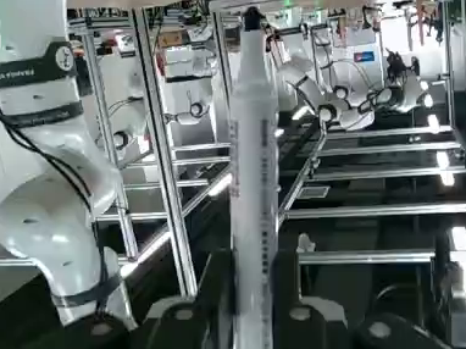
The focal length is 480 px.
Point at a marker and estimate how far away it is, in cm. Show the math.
Position in the image: (253, 101)
Endpoints: (231, 207), (277, 207)
Span in pixels = 277 − 231 = 46 px
True span ≈ 1.4 cm
Distance = focal length × true span ÷ span in pixels = 480 × 1.4 ÷ 46 = 14.6 cm
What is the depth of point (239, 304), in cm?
14.2
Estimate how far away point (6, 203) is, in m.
0.660
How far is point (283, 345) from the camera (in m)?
0.095
